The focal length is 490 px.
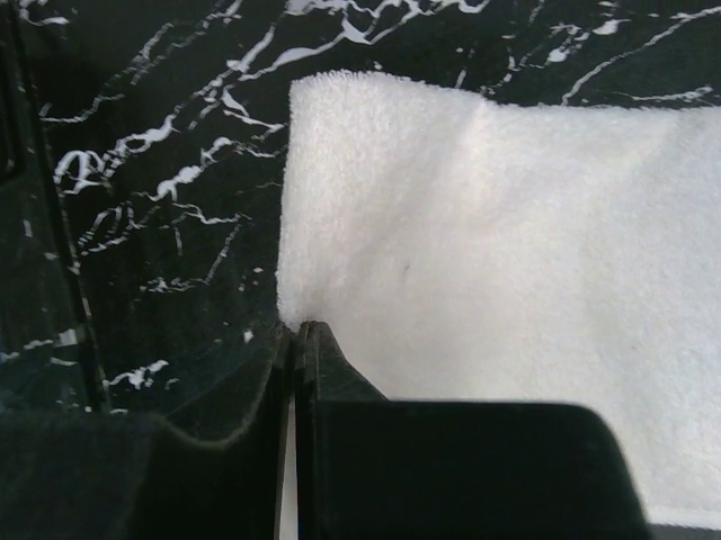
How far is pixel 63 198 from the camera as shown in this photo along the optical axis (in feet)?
0.951

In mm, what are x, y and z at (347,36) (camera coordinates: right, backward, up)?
(-7, -251, 120)

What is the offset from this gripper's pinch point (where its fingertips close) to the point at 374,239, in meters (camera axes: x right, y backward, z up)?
(0.024, -0.021, 0.029)

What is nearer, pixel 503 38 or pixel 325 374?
pixel 325 374

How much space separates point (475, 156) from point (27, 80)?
29.9 centimetres

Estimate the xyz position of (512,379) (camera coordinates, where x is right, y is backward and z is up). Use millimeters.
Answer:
(61, -201, -44)

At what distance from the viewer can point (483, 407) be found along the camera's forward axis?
3.5 centimetres

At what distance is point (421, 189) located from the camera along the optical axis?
181 mm

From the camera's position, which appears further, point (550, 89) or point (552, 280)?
point (550, 89)

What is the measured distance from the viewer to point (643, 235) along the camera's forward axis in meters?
0.198

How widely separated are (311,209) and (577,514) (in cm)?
12.8

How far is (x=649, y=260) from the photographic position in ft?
0.646

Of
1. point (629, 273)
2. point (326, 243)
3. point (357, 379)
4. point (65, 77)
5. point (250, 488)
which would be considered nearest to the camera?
point (250, 488)

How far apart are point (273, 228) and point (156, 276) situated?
7.6 centimetres

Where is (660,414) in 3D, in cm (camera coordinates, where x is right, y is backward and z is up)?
(11.3, -19.1, -5.5)

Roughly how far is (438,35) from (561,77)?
6.0 cm

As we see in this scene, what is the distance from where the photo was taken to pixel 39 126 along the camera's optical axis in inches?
11.82

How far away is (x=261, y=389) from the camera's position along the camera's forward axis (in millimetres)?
89

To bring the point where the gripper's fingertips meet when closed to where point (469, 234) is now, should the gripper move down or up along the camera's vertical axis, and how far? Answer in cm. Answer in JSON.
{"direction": "up", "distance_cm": 3.3}

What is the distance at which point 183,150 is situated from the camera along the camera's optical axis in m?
0.270

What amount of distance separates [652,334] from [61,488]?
211 mm

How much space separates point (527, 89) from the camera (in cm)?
22.6

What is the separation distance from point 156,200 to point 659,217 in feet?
0.805

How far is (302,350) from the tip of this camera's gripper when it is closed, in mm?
22

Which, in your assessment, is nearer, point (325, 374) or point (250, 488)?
point (250, 488)

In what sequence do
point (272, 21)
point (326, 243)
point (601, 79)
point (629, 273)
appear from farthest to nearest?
point (272, 21) → point (601, 79) → point (629, 273) → point (326, 243)

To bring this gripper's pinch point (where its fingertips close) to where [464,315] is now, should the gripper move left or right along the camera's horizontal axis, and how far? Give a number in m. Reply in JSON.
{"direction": "right", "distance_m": 0.061}
